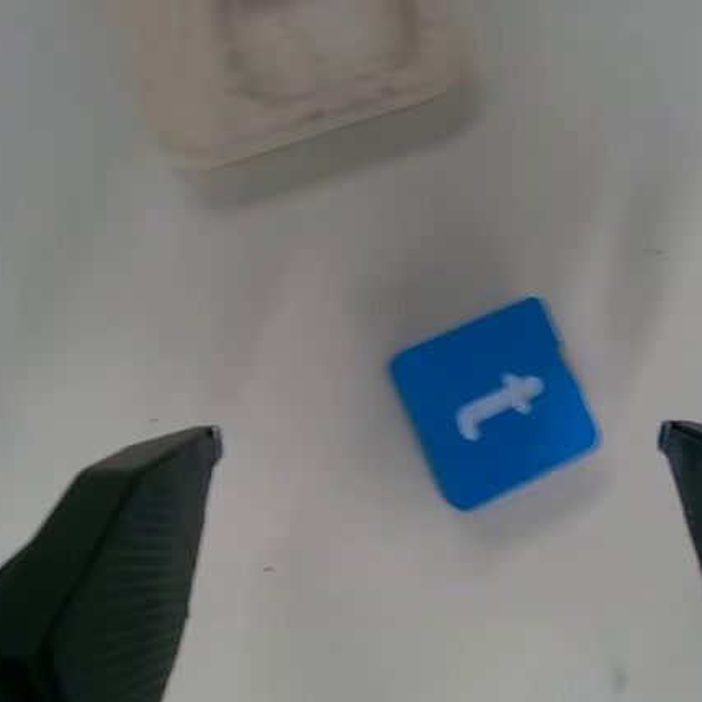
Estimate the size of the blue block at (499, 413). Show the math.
Real size ≈ 3.3 cm
Edges: (461, 327), (529, 481)
Size in pixels = √((529 − 461)² + (481 − 327)²) = 168 px
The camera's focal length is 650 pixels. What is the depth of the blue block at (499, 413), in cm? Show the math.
Depth = focal length × real size / size in pixels = 650 × 3.3 / 168 = 12.8 cm
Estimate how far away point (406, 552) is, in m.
0.13
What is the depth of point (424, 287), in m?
0.14
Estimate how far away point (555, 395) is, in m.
0.13
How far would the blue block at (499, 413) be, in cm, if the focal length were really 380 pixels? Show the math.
Depth = focal length × real size / size in pixels = 380 × 3.3 / 168 = 7.5 cm
